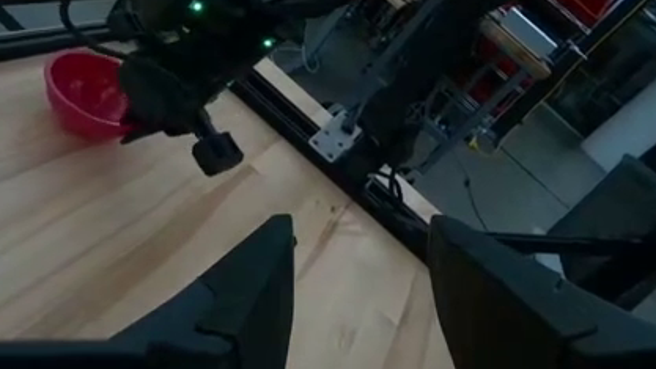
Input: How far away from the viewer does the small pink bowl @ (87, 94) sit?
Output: About 56.7 cm from the camera.
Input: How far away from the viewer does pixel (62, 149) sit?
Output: About 50.0 cm from the camera.
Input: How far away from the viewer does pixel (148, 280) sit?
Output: About 46.5 cm from the camera.
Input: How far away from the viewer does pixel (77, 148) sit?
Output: About 51.5 cm from the camera.
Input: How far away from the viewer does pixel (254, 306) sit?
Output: About 6.7 cm from the camera.
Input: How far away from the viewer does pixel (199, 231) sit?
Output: About 54.6 cm from the camera.
